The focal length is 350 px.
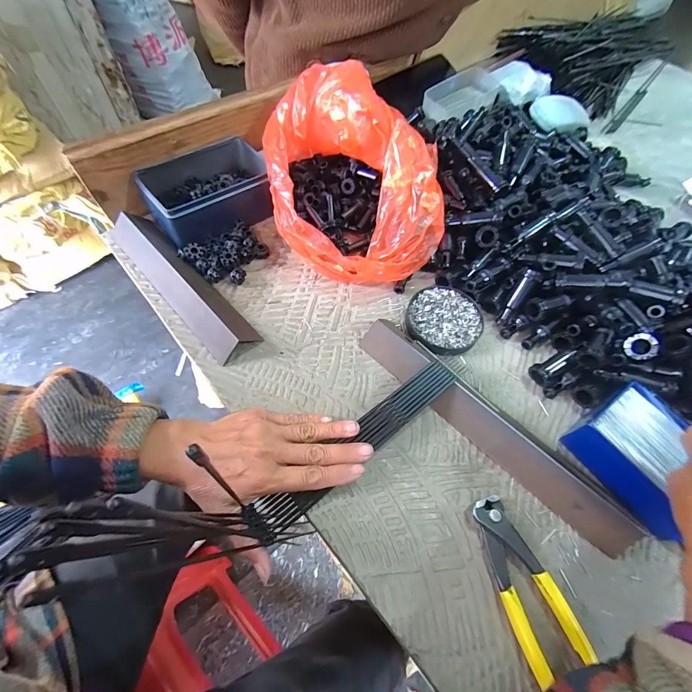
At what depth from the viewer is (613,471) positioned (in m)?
0.310

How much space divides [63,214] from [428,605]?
1.715m

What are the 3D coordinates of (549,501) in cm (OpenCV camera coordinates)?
(17.7, 13.6, 30.6)

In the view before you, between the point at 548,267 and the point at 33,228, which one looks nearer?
the point at 548,267

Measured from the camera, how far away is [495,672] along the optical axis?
246 mm

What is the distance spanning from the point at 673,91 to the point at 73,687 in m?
1.369

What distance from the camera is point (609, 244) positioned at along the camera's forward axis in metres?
0.396

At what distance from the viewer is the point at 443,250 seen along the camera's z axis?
0.429 metres

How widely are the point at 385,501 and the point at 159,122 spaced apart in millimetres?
470

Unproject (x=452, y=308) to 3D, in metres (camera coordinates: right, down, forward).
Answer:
(0.121, -0.043, 0.400)

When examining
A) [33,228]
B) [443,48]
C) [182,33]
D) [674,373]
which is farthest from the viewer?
[182,33]

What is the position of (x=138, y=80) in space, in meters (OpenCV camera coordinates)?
(-1.124, -1.438, 1.902)

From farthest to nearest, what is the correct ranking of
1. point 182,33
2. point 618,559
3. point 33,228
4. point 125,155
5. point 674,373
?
point 182,33, point 33,228, point 125,155, point 674,373, point 618,559

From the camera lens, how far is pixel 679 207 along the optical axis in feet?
1.836

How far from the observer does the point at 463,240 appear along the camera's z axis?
0.423 metres

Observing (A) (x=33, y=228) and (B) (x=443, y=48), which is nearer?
(B) (x=443, y=48)

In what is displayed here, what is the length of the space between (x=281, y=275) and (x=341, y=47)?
338 millimetres

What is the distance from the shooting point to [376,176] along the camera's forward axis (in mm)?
445

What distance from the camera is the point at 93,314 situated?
1.377 meters

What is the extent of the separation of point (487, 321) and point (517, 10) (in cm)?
63.5

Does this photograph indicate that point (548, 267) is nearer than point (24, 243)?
Yes

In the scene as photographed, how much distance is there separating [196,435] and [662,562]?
40.0 centimetres

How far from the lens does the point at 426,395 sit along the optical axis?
12.97 inches
